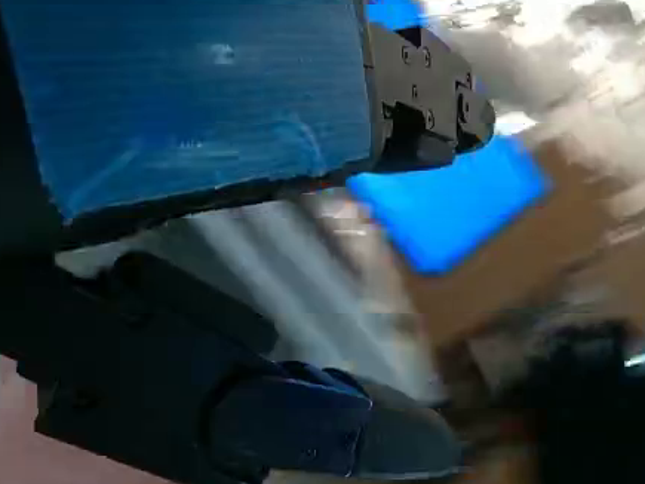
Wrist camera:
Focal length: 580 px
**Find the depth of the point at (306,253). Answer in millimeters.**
1213mm.

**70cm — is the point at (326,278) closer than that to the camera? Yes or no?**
No.

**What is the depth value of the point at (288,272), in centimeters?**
117.9cm.

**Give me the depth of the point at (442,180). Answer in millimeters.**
1384mm.

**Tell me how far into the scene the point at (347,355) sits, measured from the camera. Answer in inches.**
49.0in.

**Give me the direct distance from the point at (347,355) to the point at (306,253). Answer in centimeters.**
24.0cm.

